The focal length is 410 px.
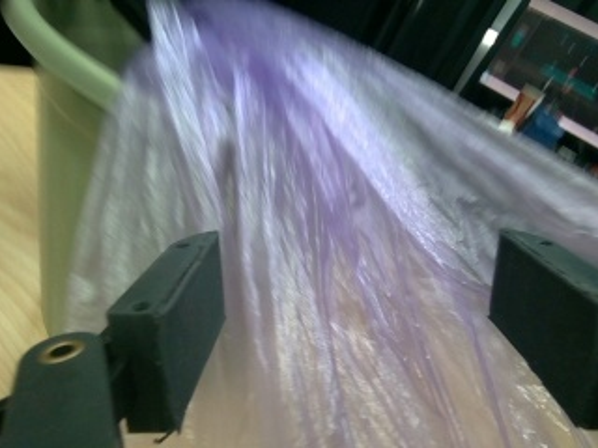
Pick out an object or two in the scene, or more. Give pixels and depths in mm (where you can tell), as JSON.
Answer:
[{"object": "bucket", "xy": [64, 159], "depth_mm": 183}, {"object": "stretched bag film", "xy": [344, 260]}]

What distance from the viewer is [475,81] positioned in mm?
1830

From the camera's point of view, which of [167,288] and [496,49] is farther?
[496,49]

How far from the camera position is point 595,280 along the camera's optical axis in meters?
0.071

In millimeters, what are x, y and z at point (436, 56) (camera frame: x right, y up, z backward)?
(674, 820, -1949)

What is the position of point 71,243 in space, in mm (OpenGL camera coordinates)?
(-111, -10, -206)

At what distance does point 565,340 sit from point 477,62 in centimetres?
208.6

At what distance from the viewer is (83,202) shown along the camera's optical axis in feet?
0.614

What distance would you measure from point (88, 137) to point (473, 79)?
2.001 metres

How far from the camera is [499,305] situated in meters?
0.097

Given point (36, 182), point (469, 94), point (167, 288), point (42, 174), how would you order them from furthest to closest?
1. point (469, 94)
2. point (36, 182)
3. point (42, 174)
4. point (167, 288)

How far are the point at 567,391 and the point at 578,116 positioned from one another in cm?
190.0

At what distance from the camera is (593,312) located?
65mm

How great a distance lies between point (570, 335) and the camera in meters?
0.071

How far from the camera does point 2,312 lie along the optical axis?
0.271 meters

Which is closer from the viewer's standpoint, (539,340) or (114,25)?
(539,340)

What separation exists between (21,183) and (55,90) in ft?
0.824

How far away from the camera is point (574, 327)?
0.070 metres
